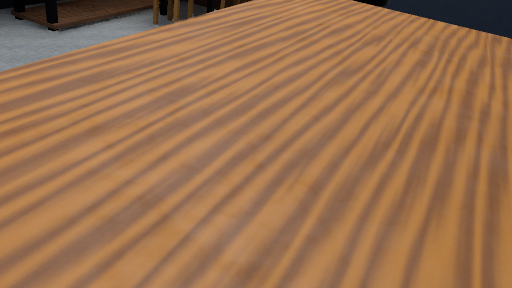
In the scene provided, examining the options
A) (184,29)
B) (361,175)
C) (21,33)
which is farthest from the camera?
(21,33)

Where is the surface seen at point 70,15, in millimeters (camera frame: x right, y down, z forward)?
(-1296, -898, 2916)

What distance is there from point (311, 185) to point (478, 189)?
156 mm

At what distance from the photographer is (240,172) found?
337mm

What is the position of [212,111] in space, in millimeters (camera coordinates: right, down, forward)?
(-44, -33, 423)

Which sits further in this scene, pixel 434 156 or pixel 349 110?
pixel 349 110

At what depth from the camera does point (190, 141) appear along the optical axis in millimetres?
367

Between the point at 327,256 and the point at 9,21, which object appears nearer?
the point at 327,256

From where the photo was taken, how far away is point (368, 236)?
29.3 centimetres

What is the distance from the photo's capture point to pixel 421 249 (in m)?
0.290

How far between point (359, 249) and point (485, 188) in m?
0.167

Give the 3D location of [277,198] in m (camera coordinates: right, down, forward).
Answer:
(0.016, 0.041, 0.315)

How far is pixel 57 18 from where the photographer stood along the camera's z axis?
2.725 metres

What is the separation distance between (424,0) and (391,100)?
13.071 feet

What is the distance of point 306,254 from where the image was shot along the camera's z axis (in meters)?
0.269

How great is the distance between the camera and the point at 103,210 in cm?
27.6

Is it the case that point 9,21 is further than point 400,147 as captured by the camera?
Yes

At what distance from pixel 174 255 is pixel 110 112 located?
0.190 metres

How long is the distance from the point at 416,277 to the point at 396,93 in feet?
1.080

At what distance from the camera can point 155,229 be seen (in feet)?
0.878

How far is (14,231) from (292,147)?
22.9 centimetres

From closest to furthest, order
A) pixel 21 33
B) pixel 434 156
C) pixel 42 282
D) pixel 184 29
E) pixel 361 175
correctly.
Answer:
1. pixel 42 282
2. pixel 361 175
3. pixel 434 156
4. pixel 184 29
5. pixel 21 33

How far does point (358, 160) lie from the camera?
38.2cm
